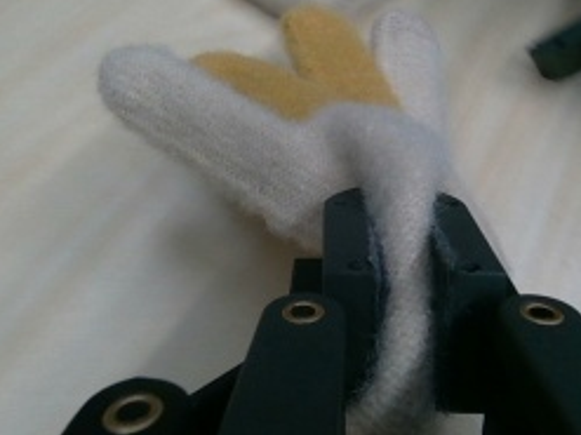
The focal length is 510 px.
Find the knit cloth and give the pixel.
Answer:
(311, 149)

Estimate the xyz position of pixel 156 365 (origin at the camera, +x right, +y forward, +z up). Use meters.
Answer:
(-0.036, 0.147, -0.041)

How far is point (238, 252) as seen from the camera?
0.163 meters

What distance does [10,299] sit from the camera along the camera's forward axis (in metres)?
0.153

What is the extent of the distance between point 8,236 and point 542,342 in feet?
0.498

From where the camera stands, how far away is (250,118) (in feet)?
0.401

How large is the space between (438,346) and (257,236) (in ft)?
0.299

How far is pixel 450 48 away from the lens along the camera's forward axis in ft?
0.698

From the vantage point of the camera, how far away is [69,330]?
5.89 inches

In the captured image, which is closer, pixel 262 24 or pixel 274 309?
pixel 274 309

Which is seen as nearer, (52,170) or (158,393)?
(158,393)

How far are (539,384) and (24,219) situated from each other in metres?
0.154

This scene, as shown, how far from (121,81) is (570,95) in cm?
18.0

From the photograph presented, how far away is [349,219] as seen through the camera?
95mm

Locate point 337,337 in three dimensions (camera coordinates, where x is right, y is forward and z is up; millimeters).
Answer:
(6, 67, -16)

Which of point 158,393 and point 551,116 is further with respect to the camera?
point 551,116

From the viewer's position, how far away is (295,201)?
0.398ft

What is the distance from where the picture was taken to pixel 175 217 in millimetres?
167
